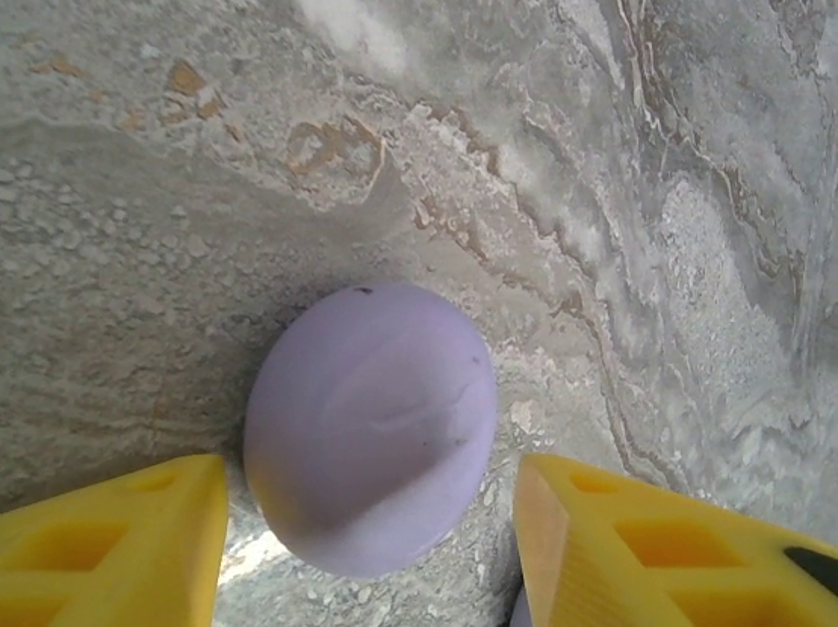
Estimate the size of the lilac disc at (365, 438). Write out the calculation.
Actual size ≈ 4.7 cm
Edges: (327, 572), (409, 286)
Size in pixels = √((409 - 327)² + (572 - 286)²) = 298 px
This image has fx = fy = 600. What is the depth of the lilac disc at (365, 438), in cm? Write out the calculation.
Distance from the camera = focal length · actual size / size in pixels = 600 · 4.7 / 298 = 9.5 cm
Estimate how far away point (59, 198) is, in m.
0.079
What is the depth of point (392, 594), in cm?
12.5
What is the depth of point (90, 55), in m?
0.080
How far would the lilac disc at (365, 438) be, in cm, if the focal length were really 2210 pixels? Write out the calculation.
Distance from the camera = focal length · actual size / size in pixels = 2210 · 4.7 / 298 = 34.9 cm
